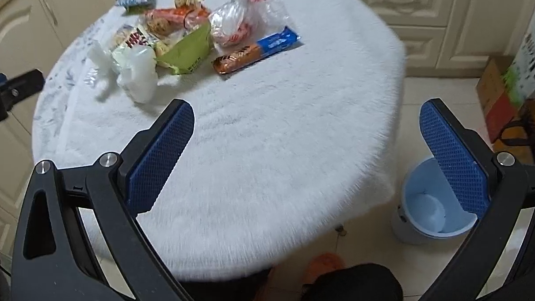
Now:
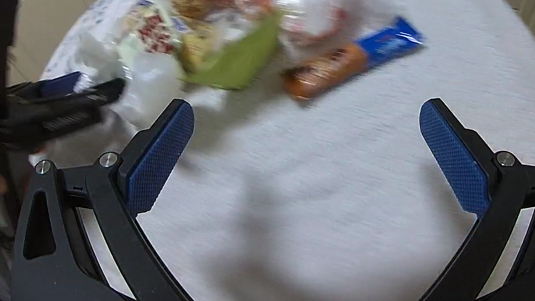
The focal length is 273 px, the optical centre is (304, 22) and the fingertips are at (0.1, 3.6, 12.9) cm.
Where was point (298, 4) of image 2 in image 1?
[220, 22]
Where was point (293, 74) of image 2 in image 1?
[219, 61]
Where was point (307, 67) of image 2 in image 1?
[227, 56]
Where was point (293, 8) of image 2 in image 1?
[217, 24]
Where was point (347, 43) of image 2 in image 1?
[251, 43]
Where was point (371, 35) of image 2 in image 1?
[266, 37]
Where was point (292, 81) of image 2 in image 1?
[218, 65]
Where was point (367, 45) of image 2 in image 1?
[262, 43]
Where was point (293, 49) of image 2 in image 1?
[219, 48]
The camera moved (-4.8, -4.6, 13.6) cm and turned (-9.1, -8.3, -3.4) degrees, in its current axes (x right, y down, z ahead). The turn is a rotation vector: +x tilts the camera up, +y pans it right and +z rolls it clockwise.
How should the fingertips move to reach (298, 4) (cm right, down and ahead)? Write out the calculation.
Same point in image 1: (220, 22)
Lens distortion: too large to triangulate
Depth by eye ≈ 19.5 cm
Right of the camera = (x - centre x) * depth / focal length = (298 - 304) * 19.5 / 273 = -0.4 cm
Down from the camera = (y - centre y) * depth / focal length = (4 - 22) * 19.5 / 273 = -1.3 cm
From the fingertips = (right, down, depth) - fingertips = (-0.4, -1.3, 19.5) - (0.1, 3.6, 12.9) = (-0.5, -4.9, 6.6) cm
Between the fingers? no
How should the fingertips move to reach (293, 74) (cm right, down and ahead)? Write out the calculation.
Same point in image 1: (219, 61)
Lens distortion: small
Without the rotation = (219, 61) rotated by (9.1, 8.3, 3.4) degrees = (261, 13)
Disparity in y = 13 - 74 = -61 px
Pixels from centre = 13 - 22 = -9 px
Depth = (focal length * move down - pixels from centre * move ahead) / disparity = (273 * (-4.6) - (-9) * 13.6) / (-61) = (-1255.8 - (-122.4)) / (-61) = -1133.4 / (-61) = 18.6 cm
Right of the camera = (x - centre x) * depth / focal length = (293 - 304) * 18.6 / 273 = -0.7 cm
Down from the camera = (y - centre y) * depth / focal length = (74 - 22) * 18.6 / 273 = 3.5 cm
From the fingertips = (right, down, depth) - fingertips = (-0.7, 3.5, 18.6) - (0.1, 3.6, 12.9) = (-0.8, -0.1, 5.7) cm
Between the fingers? no
